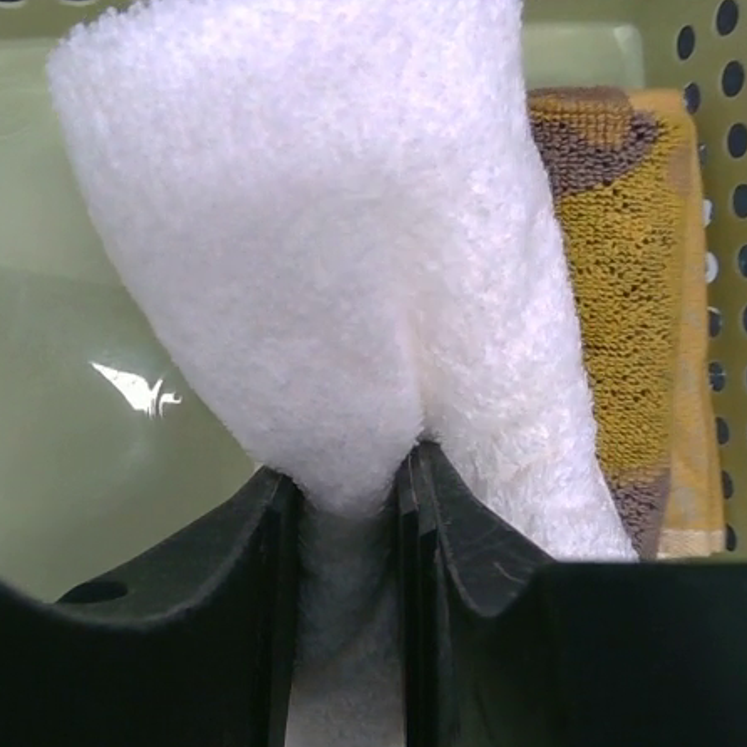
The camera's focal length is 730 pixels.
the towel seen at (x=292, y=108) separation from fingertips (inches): 2.9
